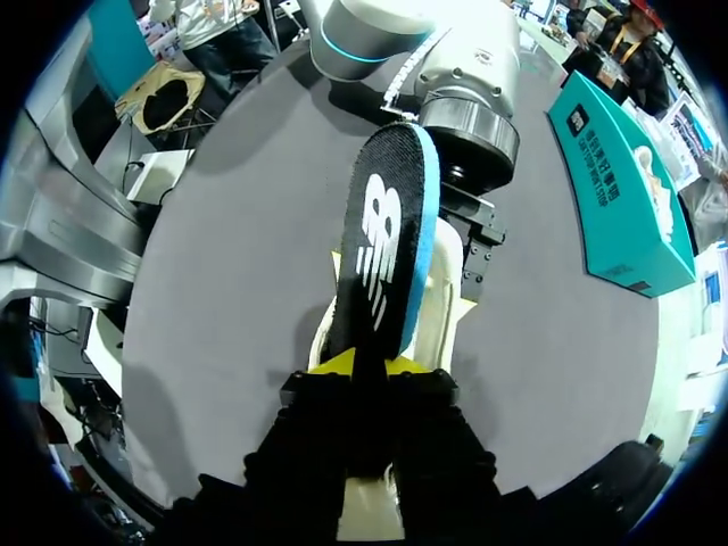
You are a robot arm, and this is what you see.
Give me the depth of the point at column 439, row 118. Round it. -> Maybe 11cm.
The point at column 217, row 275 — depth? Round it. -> 23cm, roughly.
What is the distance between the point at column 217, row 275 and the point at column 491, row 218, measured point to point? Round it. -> Approximately 27cm.
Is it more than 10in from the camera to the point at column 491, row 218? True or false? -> false
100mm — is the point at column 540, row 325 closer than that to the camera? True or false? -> false
